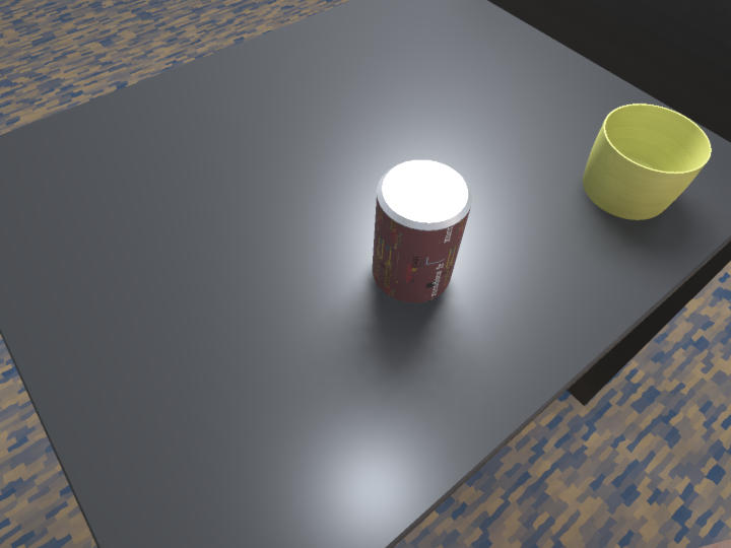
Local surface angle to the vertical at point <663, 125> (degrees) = 1
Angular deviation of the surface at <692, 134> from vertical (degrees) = 0
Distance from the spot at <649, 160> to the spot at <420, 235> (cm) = 33.9
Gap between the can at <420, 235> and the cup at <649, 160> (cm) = 17.5
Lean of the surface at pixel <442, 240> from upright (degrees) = 0
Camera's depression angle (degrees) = 55
